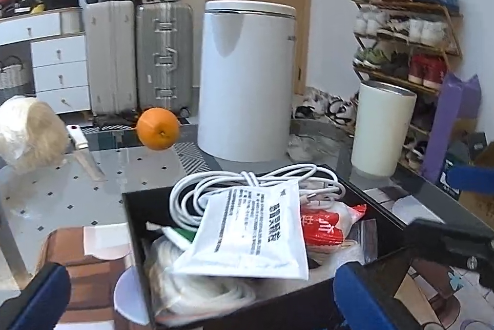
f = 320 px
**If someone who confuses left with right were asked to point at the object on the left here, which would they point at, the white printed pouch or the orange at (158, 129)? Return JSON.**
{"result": "the white printed pouch"}

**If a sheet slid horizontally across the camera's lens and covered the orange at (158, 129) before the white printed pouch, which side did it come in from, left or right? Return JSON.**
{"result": "left"}

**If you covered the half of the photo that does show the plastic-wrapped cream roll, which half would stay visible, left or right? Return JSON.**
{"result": "right"}

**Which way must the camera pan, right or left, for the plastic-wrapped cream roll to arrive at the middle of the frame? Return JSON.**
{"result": "left"}

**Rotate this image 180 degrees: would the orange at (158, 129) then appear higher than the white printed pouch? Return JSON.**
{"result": "no"}

